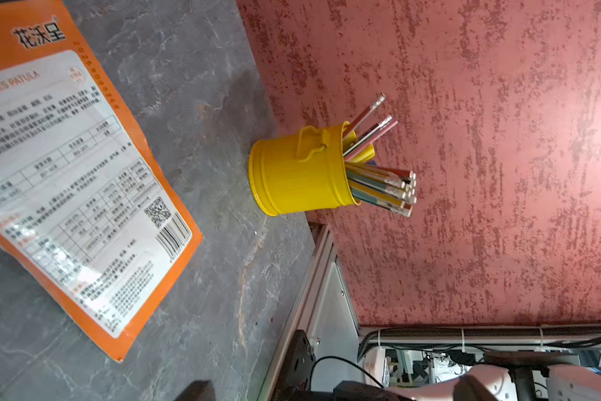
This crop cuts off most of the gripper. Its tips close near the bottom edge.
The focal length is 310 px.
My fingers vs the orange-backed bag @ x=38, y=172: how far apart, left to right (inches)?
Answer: left: 6.1
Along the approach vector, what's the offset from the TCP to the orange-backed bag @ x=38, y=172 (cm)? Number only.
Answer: 9.3
